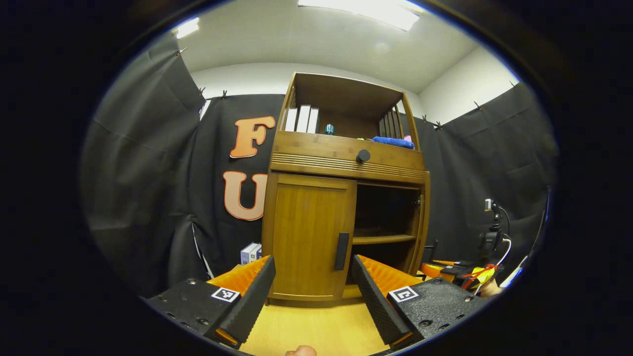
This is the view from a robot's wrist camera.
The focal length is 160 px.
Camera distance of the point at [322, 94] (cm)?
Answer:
77.0 centimetres.
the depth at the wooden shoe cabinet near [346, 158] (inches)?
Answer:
Close to 19.3 inches.
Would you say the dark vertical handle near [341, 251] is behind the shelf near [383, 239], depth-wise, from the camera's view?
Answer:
No
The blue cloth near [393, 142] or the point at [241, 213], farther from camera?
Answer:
The point at [241, 213] is further.
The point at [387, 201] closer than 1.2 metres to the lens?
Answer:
Yes
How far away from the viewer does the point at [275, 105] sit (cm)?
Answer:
Around 95.9 centimetres.
